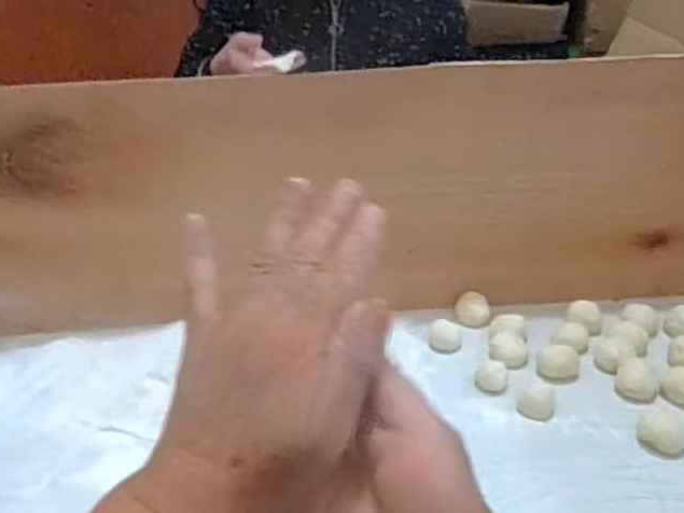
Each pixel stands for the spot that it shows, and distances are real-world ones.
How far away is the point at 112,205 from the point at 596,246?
0.416 metres

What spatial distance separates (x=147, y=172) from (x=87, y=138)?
1.98 inches

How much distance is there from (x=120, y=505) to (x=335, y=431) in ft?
0.296

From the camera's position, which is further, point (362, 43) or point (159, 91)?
point (362, 43)

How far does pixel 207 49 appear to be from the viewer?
3.849ft

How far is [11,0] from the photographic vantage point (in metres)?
1.928

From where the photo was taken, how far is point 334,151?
562 mm

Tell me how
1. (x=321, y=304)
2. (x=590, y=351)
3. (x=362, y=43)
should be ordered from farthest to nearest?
(x=362, y=43) → (x=590, y=351) → (x=321, y=304)

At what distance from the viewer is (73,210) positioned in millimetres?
597

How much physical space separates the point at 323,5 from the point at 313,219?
2.834 feet

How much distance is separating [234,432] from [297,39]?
94.0 cm

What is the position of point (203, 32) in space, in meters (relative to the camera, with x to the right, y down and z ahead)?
(-0.226, -0.364, 1.173)

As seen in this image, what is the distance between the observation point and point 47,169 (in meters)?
0.566

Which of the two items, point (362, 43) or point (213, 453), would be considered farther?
point (362, 43)

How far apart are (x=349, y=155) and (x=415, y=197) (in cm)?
7.0

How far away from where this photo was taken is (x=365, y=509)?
30.9 centimetres

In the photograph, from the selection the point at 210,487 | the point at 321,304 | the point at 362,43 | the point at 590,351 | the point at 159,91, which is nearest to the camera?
the point at 210,487

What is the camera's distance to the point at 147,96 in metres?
0.526

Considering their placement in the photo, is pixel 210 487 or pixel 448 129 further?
pixel 448 129

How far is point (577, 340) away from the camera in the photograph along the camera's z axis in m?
0.593

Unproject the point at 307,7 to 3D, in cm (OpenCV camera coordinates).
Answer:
(-5.4, -38.9, 112.0)

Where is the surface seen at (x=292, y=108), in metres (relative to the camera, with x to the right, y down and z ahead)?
(-0.037, -0.110, 0.533)

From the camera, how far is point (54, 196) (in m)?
0.588
